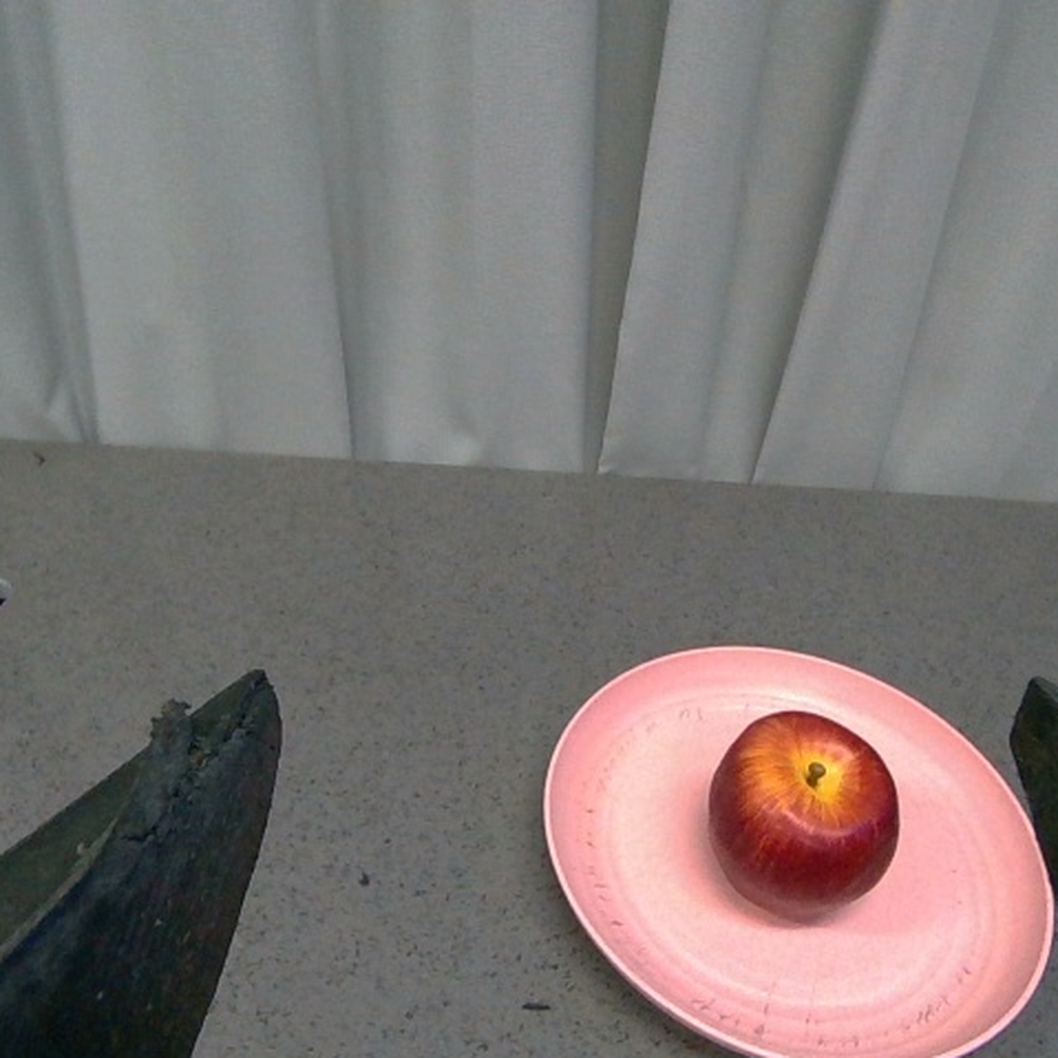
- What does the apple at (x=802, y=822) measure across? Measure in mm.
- 75 millimeters
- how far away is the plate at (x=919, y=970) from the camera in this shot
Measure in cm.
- 36.4 centimeters
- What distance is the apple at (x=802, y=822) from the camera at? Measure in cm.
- 34.5 centimeters
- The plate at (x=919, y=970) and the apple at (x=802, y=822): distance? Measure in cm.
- 9.0 centimeters
